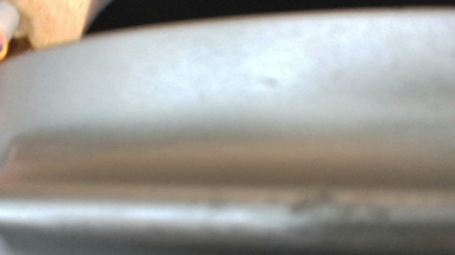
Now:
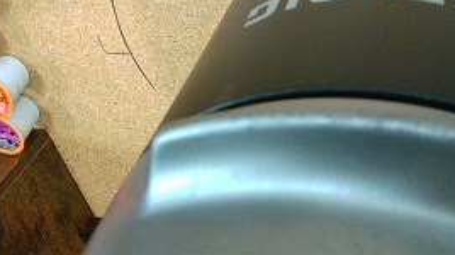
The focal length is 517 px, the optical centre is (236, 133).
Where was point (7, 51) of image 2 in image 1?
out of view
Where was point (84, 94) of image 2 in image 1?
out of view
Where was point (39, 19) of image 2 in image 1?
out of view
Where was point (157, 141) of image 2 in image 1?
moved
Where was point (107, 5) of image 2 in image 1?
out of view
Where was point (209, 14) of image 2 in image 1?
out of view
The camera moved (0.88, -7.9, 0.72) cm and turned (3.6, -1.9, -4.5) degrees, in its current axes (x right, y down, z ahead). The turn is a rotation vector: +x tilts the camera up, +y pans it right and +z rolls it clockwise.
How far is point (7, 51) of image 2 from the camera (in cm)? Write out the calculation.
In image 1: out of view, so can't triangulate
Estimated depth ≈ 49.3 cm
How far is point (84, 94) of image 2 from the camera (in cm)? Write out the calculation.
In image 1: out of view, so can't triangulate
Estimated depth ≈ 50.3 cm
